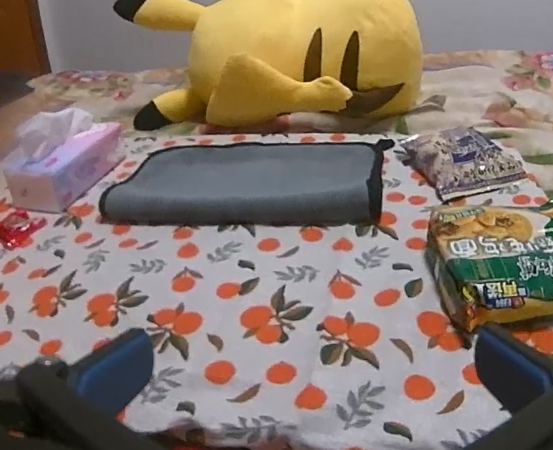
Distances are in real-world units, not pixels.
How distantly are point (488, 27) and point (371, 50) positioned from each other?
1.204 m

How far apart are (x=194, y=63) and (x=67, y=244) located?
410 mm

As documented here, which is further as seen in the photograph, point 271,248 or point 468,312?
point 271,248

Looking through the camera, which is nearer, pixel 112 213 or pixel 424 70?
pixel 112 213

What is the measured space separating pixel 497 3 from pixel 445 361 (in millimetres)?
1671

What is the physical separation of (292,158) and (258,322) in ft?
0.921

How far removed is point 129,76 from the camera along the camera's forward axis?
1118 mm

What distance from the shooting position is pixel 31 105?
3.125ft

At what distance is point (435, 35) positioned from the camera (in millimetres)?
1656

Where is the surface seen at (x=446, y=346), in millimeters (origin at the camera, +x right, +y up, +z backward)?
(121, -88, -330)

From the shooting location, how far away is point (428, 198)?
510mm

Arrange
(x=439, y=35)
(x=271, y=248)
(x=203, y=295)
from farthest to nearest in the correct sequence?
1. (x=439, y=35)
2. (x=271, y=248)
3. (x=203, y=295)

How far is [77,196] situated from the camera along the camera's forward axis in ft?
1.934

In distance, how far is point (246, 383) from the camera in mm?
322

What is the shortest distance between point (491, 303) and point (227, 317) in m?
0.202

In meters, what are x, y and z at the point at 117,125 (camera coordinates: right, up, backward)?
(-0.226, 0.138, -0.655)

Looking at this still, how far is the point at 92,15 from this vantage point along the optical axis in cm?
187.4

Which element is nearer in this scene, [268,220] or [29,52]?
[268,220]

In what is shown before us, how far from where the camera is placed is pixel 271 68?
677mm

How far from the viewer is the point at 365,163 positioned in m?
0.572

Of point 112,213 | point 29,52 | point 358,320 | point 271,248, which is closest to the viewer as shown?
point 358,320

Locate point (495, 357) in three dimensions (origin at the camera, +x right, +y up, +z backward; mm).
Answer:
(54, -33, -110)

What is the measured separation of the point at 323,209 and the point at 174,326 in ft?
0.621
